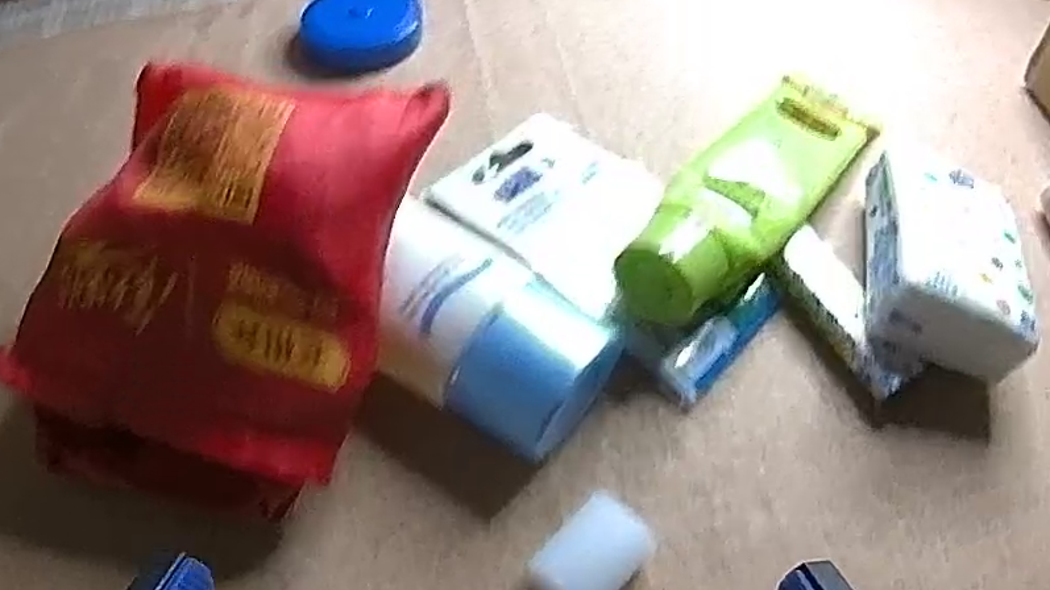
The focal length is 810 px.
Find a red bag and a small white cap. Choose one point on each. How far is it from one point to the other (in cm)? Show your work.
Red bag: at (200, 310), depth ≈ 18.1 cm
Small white cap: at (596, 553), depth ≈ 19.2 cm
Offset in the image plane ≈ 11.0 cm
Depth offset = 19.2 - 18.1 = 1.1 cm
Total distance = √(offset in the image plane² + depth offset²) = √(11.0² + 1.1²) = 11.1 cm
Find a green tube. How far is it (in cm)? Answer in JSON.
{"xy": [742, 196], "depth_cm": 24.1}
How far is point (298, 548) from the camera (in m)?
0.203
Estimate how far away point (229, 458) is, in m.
0.182
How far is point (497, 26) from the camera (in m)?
0.323
